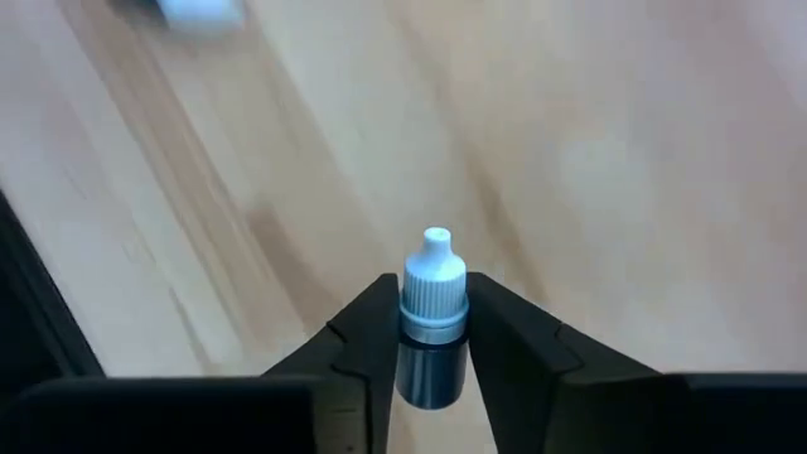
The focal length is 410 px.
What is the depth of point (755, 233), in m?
0.12
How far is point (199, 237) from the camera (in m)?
0.16
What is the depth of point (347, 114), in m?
0.14
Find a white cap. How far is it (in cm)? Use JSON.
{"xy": [433, 295], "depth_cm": 9.5}
